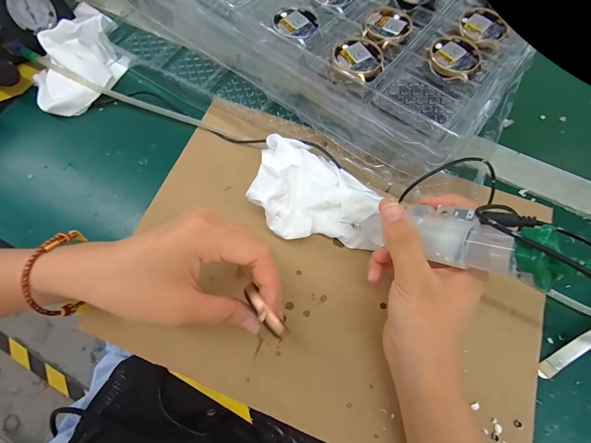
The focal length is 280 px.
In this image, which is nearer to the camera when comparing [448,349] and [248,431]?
[448,349]

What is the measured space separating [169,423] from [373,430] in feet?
0.761

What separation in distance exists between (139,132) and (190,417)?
32.3 cm

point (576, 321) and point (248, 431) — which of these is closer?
point (576, 321)

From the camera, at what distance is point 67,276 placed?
6.39 inches

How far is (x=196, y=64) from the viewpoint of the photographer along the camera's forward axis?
0.331 metres

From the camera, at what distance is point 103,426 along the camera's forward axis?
305 millimetres

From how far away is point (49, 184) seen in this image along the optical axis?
287 mm

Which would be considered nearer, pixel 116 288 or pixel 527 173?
pixel 116 288

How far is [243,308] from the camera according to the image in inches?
7.29

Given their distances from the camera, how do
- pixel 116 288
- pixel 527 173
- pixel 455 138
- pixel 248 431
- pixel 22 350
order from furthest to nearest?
pixel 22 350, pixel 248 431, pixel 527 173, pixel 455 138, pixel 116 288

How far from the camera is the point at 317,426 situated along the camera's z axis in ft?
0.706

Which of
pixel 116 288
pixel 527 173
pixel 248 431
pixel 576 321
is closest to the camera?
pixel 116 288

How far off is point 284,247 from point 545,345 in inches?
9.42

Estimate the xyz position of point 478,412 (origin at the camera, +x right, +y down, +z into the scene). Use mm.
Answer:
(143, 150, 218)

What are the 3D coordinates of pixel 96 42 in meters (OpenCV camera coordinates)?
(-0.230, -0.208, 0.322)

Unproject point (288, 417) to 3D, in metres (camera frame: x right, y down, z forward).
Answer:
(-0.006, 0.154, 0.218)

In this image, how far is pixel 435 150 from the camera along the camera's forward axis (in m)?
0.223

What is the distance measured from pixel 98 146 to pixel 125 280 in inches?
8.51

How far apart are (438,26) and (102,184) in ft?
1.213

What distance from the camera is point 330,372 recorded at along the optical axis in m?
0.230

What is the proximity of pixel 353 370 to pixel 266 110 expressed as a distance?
10.66 inches

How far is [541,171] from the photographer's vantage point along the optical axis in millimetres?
289
